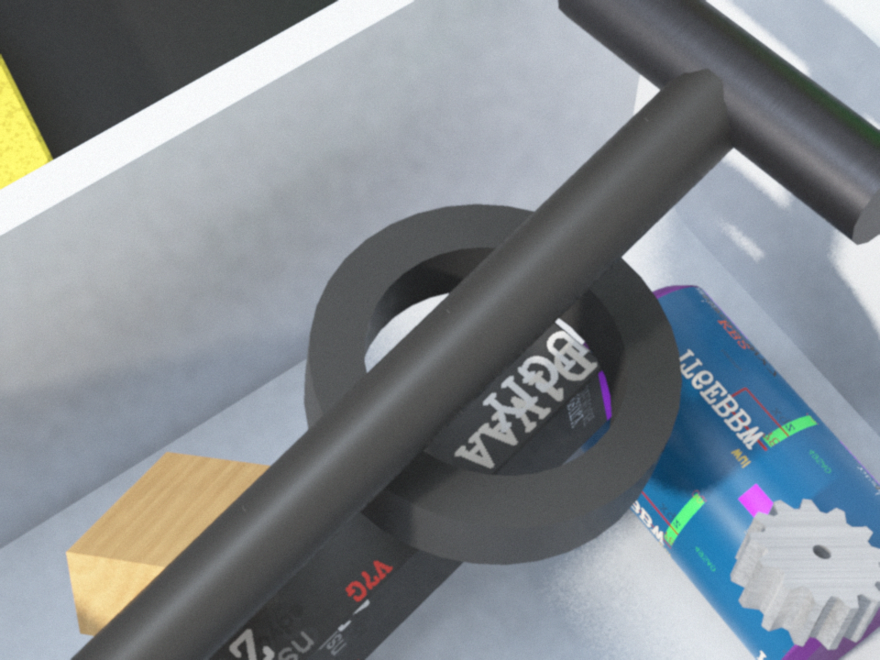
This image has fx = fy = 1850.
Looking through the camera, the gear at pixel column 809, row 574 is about 52 cm away.
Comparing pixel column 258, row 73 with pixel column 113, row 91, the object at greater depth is pixel column 113, row 91.
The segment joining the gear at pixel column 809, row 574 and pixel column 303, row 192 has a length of 19 cm.
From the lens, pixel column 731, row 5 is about 58 cm away.
